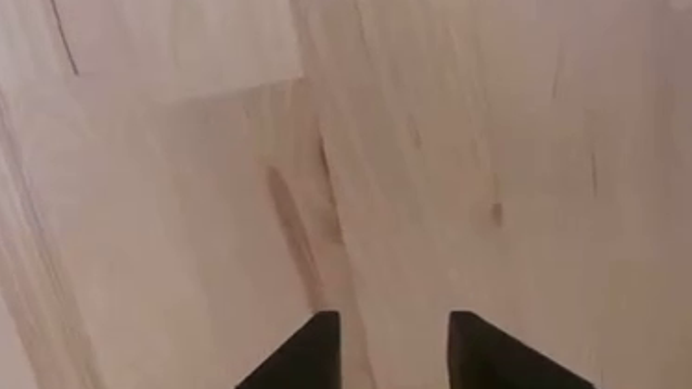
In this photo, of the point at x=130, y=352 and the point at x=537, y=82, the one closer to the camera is the point at x=537, y=82.
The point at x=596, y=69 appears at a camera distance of 16.2 centimeters.
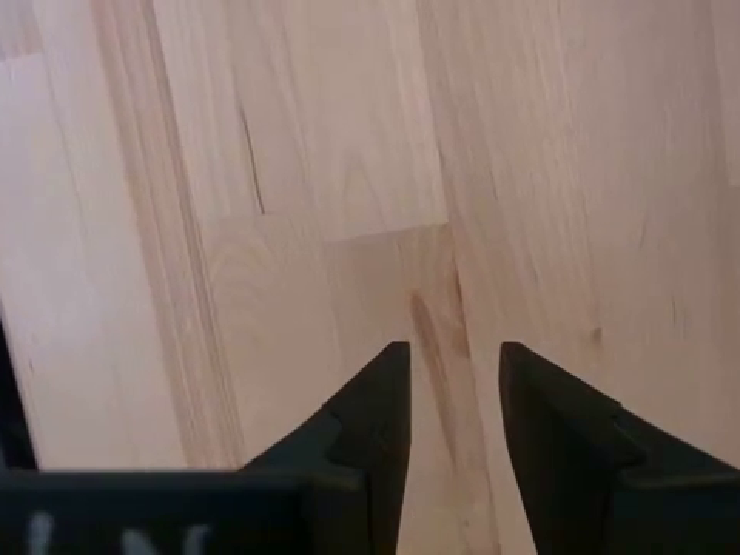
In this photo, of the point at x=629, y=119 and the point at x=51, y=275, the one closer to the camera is the point at x=629, y=119.
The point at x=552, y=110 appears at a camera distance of 16.7 centimeters.
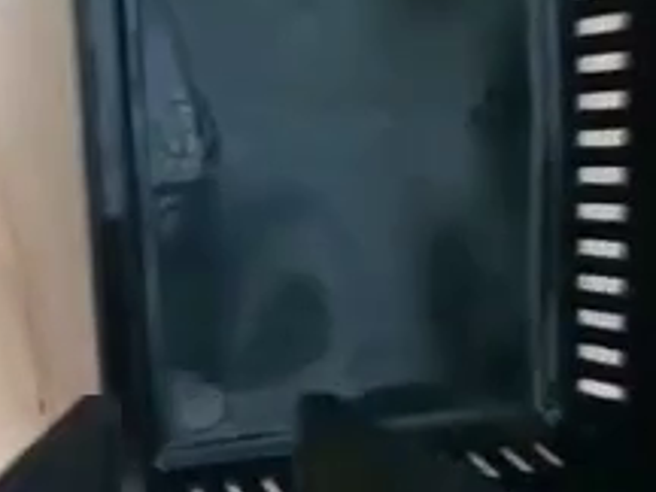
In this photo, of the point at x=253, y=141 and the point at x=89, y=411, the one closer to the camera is the point at x=89, y=411.
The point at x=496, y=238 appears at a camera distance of 21.5 centimeters.
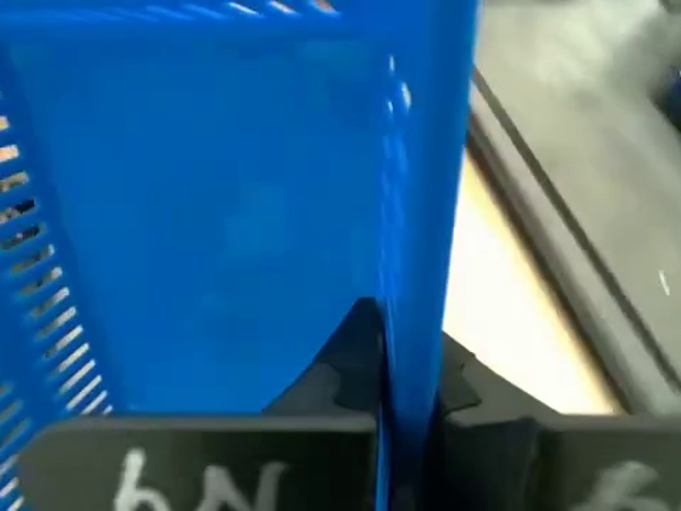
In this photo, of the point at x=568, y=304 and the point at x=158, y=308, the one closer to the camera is the point at x=158, y=308.
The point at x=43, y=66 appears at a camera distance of 16.9 centimeters.
